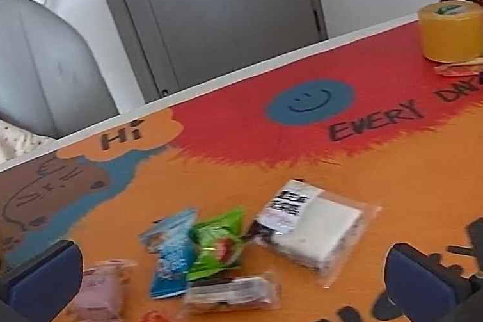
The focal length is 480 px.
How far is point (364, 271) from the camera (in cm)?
29.4
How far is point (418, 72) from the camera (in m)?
0.489
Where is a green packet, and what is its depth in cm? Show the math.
Pixel: (218, 235)
Edges: (196, 244), (244, 244)
Size in pixels = 244 - 196 = 48 px
Physical size: about 3.2 cm
Depth = focal length * physical size / size in pixels = 480 * 3.2 / 48 = 32.0 cm
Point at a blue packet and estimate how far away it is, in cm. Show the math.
Pixel: (169, 235)
Edges: (168, 217), (168, 297)
Size in pixels = 297 - 217 = 80 px
Physical size: about 5.7 cm
Depth = focal length * physical size / size in pixels = 480 * 5.7 / 80 = 34.2 cm
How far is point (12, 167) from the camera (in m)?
0.564
